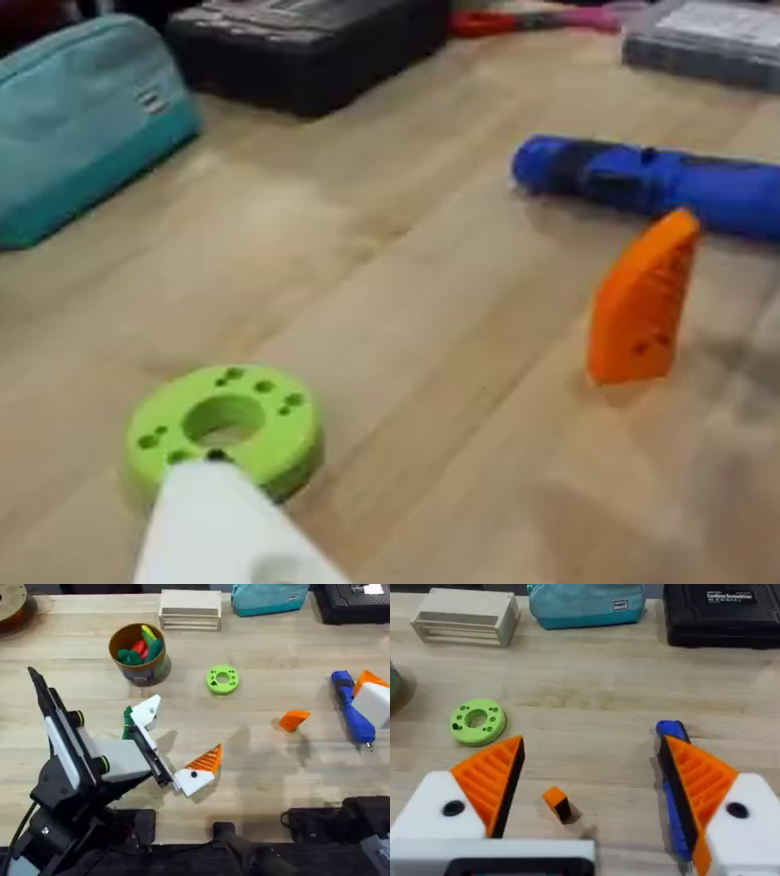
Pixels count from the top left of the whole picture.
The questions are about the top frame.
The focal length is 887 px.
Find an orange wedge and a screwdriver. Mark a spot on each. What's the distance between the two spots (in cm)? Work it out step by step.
Orange wedge: pixel (644, 298), depth ≈ 42.6 cm
Screwdriver: pixel (676, 183), depth ≈ 55.8 cm
Gap across the image ≈ 9.9 cm
Depth gap = 55.8 − 42.6 = 13.2 cm
Distance = √(gap across the image² + depth gap²) = √(9.9² + 13.2²) = 16.5 cm
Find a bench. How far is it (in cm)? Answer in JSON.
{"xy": [432, 336], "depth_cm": 49.2}
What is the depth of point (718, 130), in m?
0.701
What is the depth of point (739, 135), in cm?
69.1
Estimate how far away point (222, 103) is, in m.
0.769
